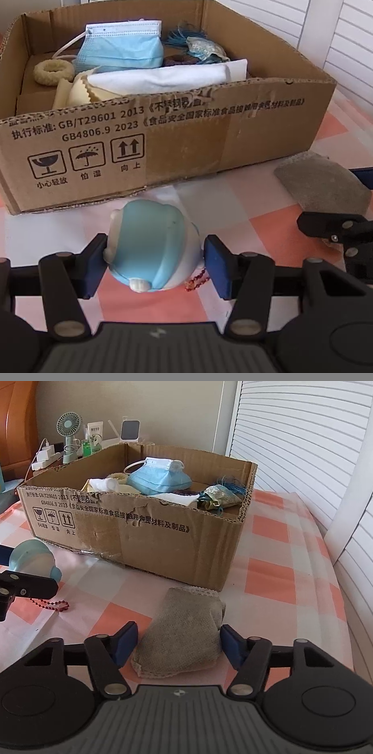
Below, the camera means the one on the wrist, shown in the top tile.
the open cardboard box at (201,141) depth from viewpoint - 19.2 cm
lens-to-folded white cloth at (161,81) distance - 18.0 cm
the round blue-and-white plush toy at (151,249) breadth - 4.4 cm
